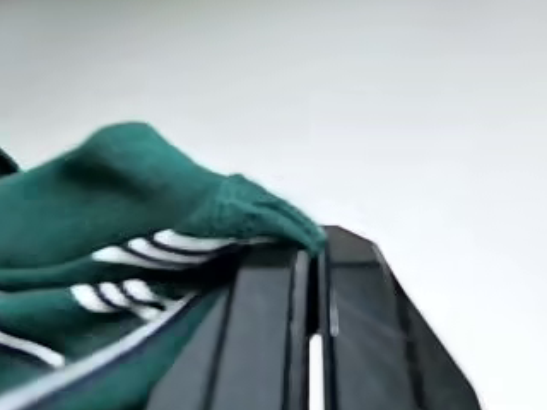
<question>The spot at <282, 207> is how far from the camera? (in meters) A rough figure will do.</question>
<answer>Approximately 0.08 m.</answer>
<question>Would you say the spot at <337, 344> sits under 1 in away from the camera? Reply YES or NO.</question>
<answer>NO.</answer>
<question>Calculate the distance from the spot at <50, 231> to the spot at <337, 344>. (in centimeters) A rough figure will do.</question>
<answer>Approximately 6 cm.</answer>
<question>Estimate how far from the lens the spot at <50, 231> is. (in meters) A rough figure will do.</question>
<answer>Approximately 0.10 m.</answer>
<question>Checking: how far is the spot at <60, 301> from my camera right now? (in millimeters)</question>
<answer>Approximately 89 mm.</answer>
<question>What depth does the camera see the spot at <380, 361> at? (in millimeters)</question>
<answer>Approximately 63 mm.</answer>
